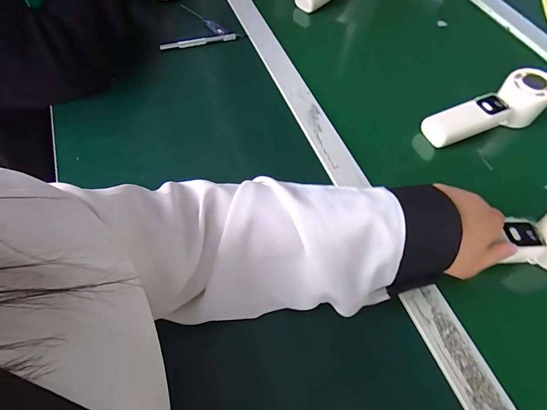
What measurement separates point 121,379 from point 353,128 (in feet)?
4.326

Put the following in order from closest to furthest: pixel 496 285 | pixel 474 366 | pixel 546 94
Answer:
pixel 474 366, pixel 496 285, pixel 546 94

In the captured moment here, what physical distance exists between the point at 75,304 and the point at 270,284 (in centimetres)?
16.2

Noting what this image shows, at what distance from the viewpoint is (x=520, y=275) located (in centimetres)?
40.5

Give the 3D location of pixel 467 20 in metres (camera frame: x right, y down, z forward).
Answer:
(0.545, -0.521, 1.029)

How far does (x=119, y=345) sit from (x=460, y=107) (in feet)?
1.539

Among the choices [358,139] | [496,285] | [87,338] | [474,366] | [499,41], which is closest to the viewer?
[87,338]

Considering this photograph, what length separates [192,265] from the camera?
0.907 ft

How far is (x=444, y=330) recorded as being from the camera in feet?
1.095

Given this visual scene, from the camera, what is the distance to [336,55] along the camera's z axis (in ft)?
3.861

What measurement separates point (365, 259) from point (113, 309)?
19.1 centimetres

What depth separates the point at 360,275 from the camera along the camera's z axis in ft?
0.965

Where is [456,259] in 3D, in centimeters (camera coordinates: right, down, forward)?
(15.6, 4.6, 31.1)

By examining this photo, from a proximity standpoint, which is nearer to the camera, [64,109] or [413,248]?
[413,248]

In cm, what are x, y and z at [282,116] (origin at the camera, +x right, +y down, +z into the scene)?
(1.6, -16.8, 67.2)

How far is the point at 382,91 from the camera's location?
129.5 centimetres

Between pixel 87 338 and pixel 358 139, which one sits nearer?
pixel 87 338

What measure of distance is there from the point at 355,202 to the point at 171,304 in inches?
7.00

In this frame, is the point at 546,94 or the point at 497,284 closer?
the point at 497,284

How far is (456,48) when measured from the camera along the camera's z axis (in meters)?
1.124

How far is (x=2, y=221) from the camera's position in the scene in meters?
0.157

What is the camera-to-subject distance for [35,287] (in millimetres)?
162

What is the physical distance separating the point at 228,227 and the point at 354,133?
1212 mm
